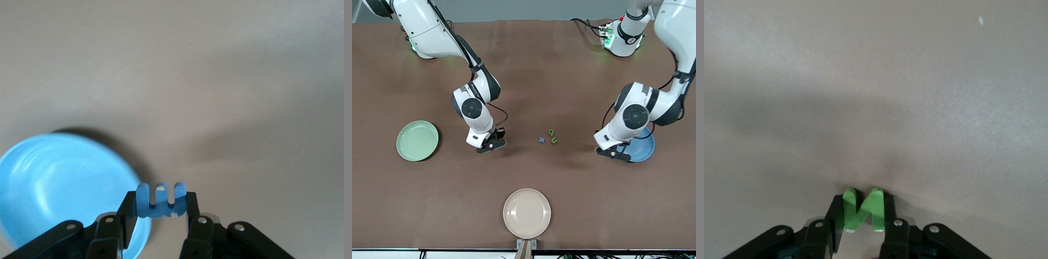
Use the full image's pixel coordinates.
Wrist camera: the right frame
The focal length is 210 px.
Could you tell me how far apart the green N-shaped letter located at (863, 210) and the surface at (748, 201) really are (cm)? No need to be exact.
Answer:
That's roughly 10cm.
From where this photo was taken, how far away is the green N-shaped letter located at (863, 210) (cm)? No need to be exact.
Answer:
It's about 15cm away.
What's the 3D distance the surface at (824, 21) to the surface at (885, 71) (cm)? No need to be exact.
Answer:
Close to 6cm.
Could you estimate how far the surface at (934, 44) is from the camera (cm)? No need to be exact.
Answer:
The depth is 15cm.
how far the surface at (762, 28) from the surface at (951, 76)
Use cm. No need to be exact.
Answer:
14cm or so.
